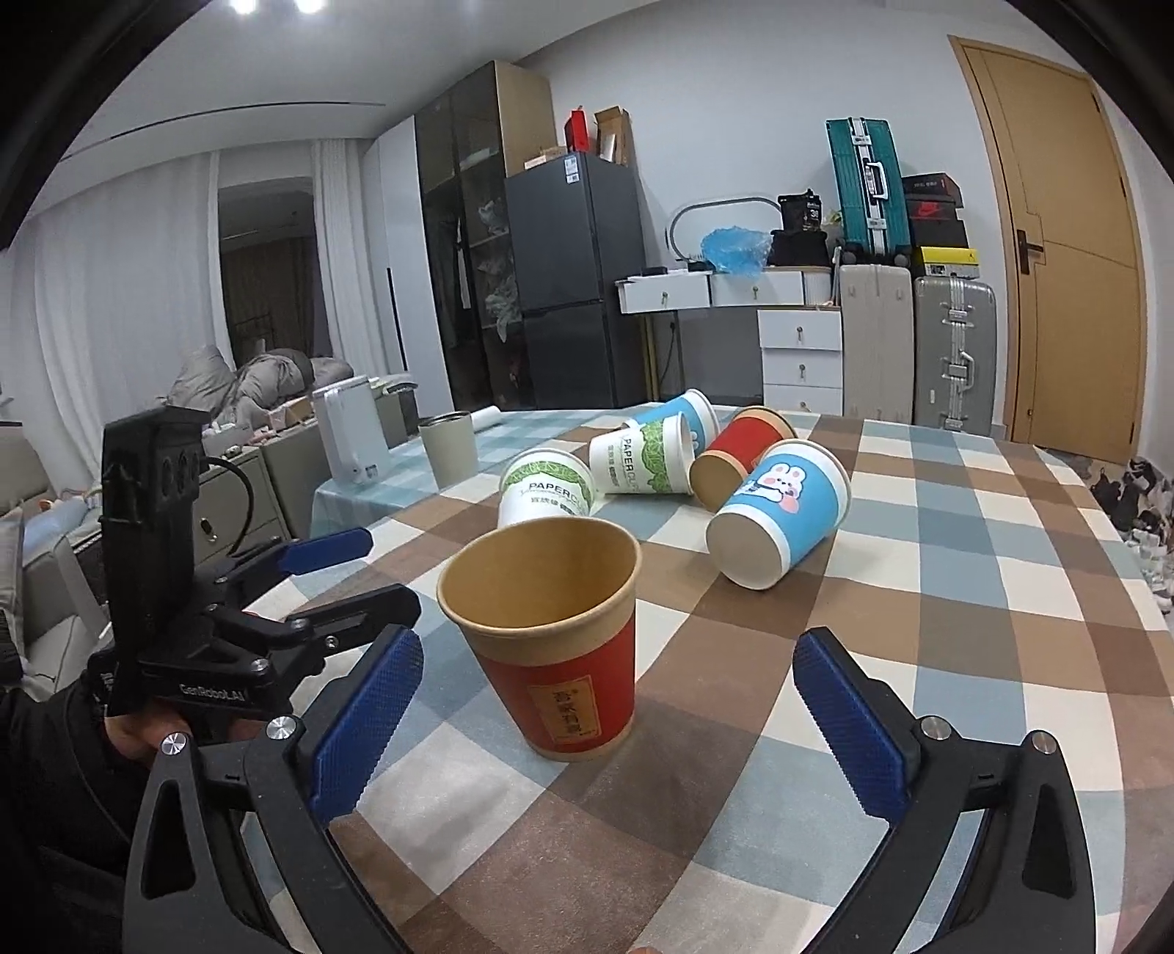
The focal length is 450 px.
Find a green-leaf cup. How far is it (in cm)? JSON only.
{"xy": [547, 492], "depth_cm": 29.8}
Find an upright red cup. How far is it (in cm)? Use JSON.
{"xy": [557, 646], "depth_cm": 13.0}
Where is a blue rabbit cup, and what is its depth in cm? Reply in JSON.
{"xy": [781, 514], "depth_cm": 24.3}
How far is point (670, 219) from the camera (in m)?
1.978
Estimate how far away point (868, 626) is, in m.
0.214
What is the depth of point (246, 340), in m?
2.810
